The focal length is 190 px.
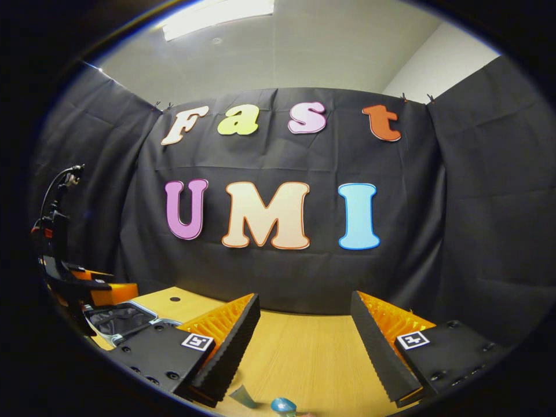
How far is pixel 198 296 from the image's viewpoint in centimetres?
75.4

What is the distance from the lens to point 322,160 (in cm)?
79.8

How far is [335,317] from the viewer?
25.53 inches

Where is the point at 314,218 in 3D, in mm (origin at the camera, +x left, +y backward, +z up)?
(-150, -747, -47)

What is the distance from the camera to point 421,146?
0.716 metres

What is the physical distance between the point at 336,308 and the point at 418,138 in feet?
3.495

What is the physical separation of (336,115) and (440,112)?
0.669m

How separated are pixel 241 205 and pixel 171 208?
1.232 ft

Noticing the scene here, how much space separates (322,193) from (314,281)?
42.4cm

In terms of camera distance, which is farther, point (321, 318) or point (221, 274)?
point (221, 274)

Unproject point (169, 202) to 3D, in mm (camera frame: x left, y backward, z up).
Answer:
(547, -824, 38)

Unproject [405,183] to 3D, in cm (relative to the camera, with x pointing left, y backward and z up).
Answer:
(-58.0, -70.2, 13.9)

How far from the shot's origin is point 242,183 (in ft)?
2.621

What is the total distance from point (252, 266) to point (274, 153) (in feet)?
1.888

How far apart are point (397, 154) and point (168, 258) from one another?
1.285m

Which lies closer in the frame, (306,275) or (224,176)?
(306,275)

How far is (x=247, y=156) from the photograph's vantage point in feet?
2.739

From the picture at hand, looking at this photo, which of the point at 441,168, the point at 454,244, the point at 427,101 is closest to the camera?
the point at 454,244

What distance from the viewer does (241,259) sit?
0.753 meters

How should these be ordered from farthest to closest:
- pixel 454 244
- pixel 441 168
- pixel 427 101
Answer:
pixel 427 101 → pixel 441 168 → pixel 454 244

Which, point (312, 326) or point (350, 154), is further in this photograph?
point (350, 154)

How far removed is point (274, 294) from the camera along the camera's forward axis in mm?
716

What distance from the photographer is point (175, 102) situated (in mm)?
2306
